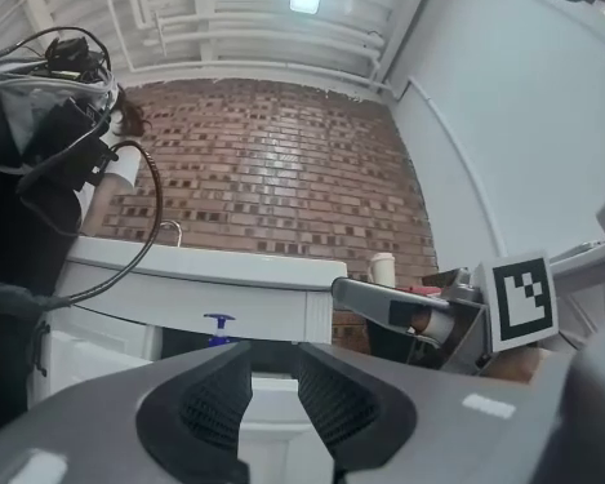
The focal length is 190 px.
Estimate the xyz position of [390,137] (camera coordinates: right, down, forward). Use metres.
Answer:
(0.719, -0.838, 1.447)

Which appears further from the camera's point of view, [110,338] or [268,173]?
[268,173]

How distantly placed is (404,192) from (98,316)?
1518 mm

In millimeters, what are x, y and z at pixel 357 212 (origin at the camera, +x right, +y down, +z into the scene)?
(303, -162, 1060)

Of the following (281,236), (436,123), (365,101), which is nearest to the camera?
(281,236)

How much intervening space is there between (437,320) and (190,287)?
0.348 m

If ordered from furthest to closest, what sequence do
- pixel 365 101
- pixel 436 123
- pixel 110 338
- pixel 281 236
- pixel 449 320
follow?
pixel 365 101 > pixel 436 123 > pixel 281 236 > pixel 110 338 > pixel 449 320

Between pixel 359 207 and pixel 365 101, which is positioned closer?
pixel 359 207

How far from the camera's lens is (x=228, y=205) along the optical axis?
0.909 metres

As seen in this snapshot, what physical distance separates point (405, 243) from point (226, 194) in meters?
1.006

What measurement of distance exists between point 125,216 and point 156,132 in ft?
2.190

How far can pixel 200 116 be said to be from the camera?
112.5cm

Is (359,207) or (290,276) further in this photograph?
(359,207)

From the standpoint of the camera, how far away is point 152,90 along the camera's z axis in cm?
119.2

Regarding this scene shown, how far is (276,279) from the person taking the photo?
320 mm

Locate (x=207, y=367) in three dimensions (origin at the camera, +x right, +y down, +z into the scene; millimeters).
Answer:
(-36, 49, 61)

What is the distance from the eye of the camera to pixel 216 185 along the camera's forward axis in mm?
939

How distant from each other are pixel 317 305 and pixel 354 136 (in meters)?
1.370

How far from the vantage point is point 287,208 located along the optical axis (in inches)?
38.18

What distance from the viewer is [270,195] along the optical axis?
98.0cm

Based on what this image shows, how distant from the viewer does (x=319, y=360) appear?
3.18 inches

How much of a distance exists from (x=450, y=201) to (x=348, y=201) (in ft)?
2.084

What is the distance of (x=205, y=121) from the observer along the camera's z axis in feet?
3.648
